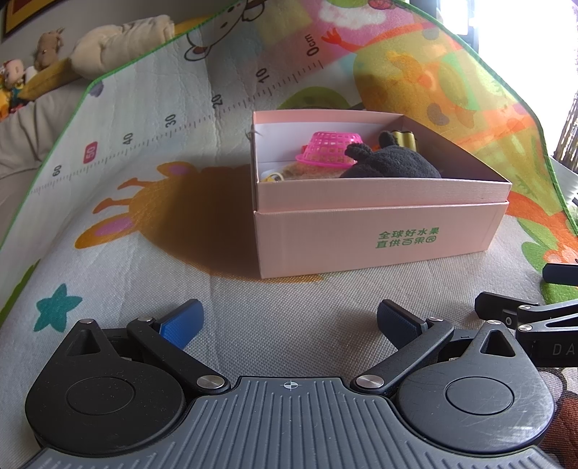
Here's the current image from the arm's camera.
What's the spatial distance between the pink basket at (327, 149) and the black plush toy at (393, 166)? Just about 3 inches.
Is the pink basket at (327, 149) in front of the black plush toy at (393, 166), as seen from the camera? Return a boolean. false
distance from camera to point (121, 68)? 19 inches or so.
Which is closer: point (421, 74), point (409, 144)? Point (409, 144) is nearer.
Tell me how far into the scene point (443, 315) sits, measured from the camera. 6 inches, roughly.
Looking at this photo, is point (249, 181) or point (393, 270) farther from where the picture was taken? Point (249, 181) is deeper.
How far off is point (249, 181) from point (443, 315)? Best guess: 9 inches.
